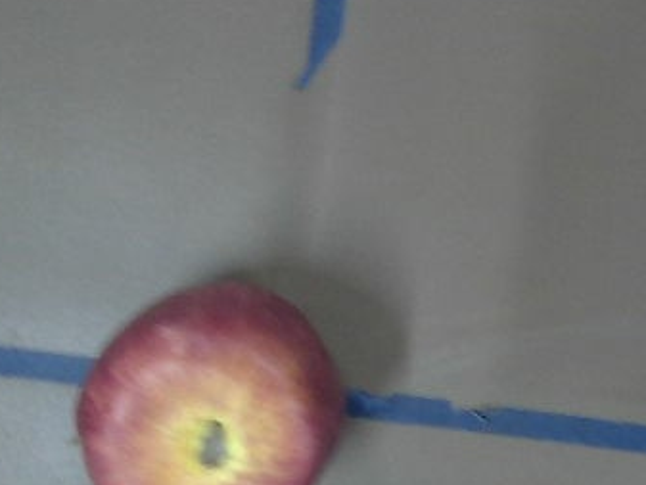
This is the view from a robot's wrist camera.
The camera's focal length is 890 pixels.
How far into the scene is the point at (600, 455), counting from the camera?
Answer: Approx. 0.286 meters.
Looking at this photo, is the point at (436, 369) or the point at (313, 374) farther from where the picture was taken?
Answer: The point at (436, 369).
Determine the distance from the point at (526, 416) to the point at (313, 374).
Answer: Approx. 0.082 meters.
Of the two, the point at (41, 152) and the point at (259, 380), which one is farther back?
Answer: The point at (41, 152).
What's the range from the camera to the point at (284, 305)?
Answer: Approx. 0.281 meters.
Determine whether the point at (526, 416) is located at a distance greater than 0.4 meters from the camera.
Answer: Nope.
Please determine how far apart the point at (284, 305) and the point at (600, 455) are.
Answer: Approx. 0.116 meters.
